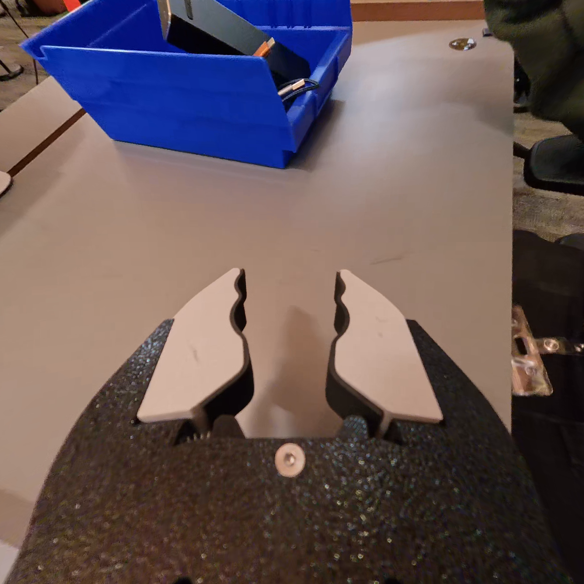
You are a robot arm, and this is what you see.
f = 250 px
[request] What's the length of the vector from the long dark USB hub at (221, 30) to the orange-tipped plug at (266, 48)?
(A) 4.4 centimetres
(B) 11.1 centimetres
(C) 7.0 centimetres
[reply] A
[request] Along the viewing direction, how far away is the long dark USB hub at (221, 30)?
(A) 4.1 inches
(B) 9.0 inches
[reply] B
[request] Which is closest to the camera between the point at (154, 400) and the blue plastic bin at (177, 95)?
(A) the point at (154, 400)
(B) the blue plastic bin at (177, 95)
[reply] A
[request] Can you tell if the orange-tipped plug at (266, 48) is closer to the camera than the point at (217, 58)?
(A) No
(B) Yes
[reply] A
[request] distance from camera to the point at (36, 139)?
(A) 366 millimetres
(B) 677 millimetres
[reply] A
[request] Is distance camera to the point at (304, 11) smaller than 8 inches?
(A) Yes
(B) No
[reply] B
